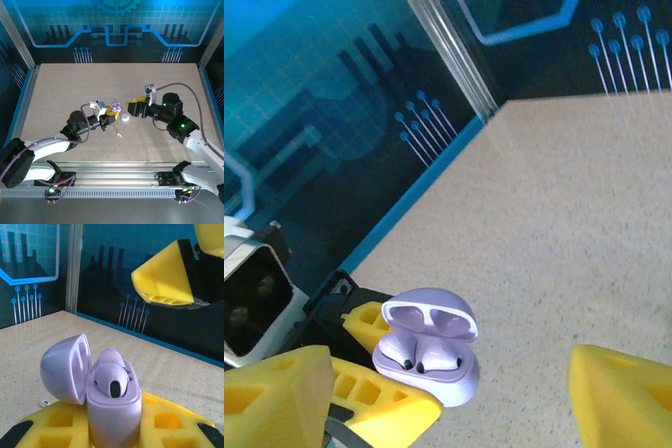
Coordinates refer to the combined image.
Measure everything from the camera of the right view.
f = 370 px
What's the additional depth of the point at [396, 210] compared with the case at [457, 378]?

675 mm

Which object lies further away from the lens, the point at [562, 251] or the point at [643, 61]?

the point at [643, 61]

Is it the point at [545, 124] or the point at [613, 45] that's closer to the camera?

the point at [613, 45]

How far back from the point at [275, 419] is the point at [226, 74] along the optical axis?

547 mm

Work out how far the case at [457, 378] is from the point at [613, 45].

618 mm

